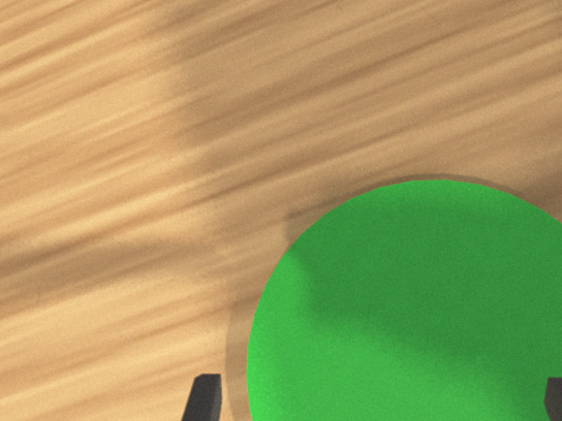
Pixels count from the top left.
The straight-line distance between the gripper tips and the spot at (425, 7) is eleven centimetres.
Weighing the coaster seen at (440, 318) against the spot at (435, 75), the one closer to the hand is the coaster seen at (440, 318).
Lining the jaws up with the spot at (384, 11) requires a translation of one centimetre to the right and five centimetres up.
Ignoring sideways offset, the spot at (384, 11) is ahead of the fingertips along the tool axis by nine centimetres.
